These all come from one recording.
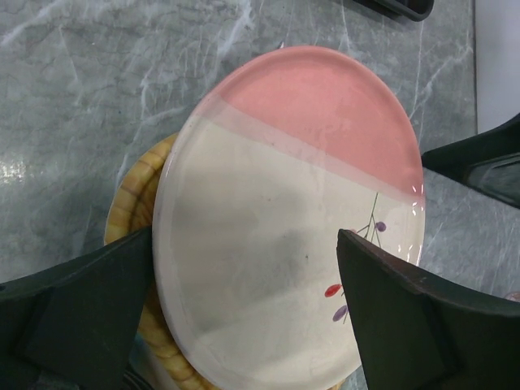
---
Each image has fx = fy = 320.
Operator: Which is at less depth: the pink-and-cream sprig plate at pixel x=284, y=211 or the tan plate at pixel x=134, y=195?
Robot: The tan plate.
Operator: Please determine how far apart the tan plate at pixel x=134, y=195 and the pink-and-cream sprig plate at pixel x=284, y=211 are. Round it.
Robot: Estimated: 3 inches.
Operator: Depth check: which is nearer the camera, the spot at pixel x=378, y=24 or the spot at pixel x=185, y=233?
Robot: I'd say the spot at pixel x=185, y=233.
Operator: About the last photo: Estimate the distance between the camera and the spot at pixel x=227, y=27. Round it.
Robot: Looks like 9 inches.
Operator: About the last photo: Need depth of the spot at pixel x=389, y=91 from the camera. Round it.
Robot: That's 8 inches.
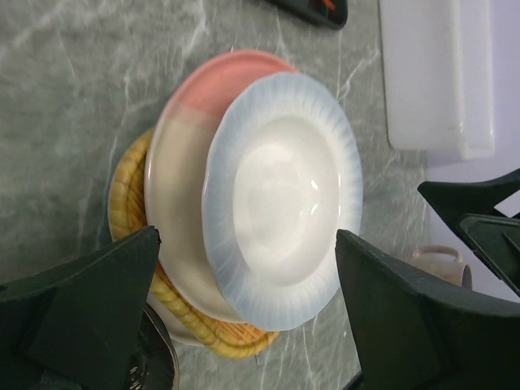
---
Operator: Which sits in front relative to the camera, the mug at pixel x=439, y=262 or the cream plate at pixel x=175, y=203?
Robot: The cream plate.
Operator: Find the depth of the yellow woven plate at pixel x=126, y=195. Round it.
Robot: The yellow woven plate at pixel x=126, y=195 sits about 7 inches away.
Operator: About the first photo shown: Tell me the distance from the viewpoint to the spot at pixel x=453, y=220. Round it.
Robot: Maybe 16 inches.
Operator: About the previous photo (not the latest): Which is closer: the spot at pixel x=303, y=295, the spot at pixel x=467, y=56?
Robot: The spot at pixel x=303, y=295.
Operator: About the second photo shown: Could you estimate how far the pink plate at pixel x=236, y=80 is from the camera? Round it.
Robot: Roughly 9 inches from the viewpoint.
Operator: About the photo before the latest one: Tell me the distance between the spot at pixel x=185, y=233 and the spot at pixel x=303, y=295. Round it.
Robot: I get 3 inches.
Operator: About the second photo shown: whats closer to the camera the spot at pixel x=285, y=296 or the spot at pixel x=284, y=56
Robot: Looks like the spot at pixel x=285, y=296.
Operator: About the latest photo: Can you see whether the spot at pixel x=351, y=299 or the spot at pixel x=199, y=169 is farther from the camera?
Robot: Farther: the spot at pixel x=199, y=169
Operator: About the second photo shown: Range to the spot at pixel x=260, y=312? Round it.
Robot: That's 8 inches.
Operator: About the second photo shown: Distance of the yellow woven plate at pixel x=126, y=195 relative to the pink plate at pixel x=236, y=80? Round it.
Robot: roughly 4 inches
